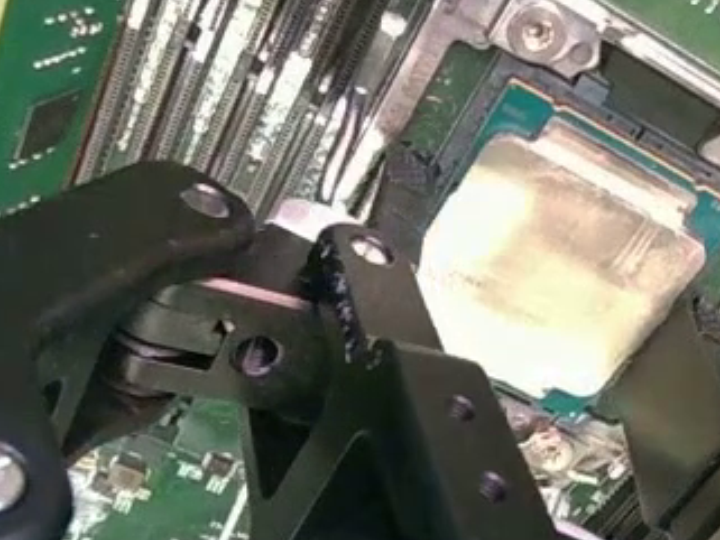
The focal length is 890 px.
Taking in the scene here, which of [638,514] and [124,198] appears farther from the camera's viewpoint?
[638,514]

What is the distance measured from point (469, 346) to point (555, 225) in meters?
0.028

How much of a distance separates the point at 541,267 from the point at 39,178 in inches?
3.16

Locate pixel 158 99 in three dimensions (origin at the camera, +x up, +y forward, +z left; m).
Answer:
(0.027, 0.149, 0.031)

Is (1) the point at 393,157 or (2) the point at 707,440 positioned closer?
(2) the point at 707,440

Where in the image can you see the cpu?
[557,270]

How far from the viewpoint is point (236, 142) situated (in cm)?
15.1

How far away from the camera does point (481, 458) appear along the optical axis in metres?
0.080

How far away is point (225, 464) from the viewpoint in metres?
0.194

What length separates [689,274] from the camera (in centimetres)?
14.4

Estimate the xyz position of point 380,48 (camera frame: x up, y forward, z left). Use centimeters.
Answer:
(3.4, 14.0, -0.3)

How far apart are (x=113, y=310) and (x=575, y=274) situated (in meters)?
0.084

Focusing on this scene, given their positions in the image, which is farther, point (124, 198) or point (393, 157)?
point (393, 157)

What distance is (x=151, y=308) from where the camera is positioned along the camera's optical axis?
0.099 m

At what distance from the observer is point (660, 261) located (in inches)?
5.66

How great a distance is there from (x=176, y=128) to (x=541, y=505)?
9.7 cm

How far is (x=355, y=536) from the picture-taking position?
0.076 metres

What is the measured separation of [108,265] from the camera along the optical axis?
0.090 meters
